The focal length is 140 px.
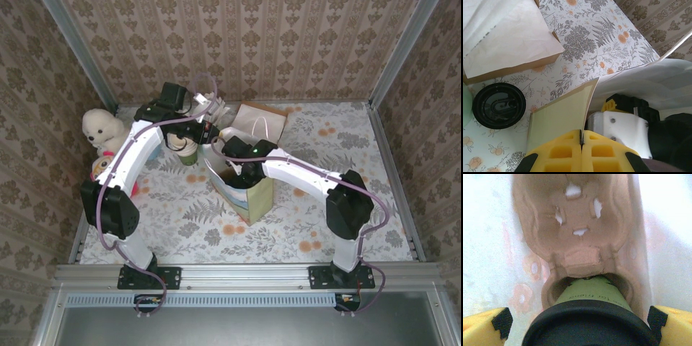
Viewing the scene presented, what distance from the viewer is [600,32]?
50.8 centimetres

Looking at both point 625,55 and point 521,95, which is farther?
point 625,55

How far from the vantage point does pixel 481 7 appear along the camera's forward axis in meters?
0.064

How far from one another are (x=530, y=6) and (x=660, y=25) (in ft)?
1.866

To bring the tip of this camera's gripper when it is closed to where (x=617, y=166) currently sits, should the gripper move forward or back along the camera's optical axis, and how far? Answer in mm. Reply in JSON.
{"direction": "back", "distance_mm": 36}

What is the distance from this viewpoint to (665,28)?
0.621m

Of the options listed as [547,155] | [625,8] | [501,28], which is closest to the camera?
[547,155]

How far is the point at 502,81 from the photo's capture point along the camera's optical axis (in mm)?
312

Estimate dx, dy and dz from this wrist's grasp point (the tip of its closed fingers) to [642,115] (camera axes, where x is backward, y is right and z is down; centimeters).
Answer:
(-10.8, 9.0, 0.8)

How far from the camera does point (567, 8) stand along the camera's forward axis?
1.536ft

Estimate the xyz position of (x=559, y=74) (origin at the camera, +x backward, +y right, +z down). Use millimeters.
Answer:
(-382, -54, -32)

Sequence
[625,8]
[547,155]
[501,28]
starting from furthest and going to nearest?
[625,8] → [501,28] → [547,155]

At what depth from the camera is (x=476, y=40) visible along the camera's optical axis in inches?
3.22

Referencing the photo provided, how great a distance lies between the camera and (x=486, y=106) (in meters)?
0.261

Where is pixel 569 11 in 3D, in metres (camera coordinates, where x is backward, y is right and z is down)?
(-0.466, -0.032, -0.249)

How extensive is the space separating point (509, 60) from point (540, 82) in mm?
96

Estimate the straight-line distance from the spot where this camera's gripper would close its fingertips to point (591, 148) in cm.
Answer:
2.5

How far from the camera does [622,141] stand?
0.150 metres

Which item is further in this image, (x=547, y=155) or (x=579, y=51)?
(x=579, y=51)

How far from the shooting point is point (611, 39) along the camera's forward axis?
0.525 metres

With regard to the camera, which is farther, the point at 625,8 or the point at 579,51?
the point at 625,8

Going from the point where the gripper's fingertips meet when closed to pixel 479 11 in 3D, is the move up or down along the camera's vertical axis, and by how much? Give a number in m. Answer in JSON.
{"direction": "up", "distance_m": 0.070}

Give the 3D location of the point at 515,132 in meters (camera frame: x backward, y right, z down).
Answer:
(-0.295, -0.133, 0.099)

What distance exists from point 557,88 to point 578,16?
0.276 meters

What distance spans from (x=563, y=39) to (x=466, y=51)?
354 millimetres

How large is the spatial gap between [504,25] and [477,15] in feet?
0.926

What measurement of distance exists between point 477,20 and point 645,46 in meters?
0.663
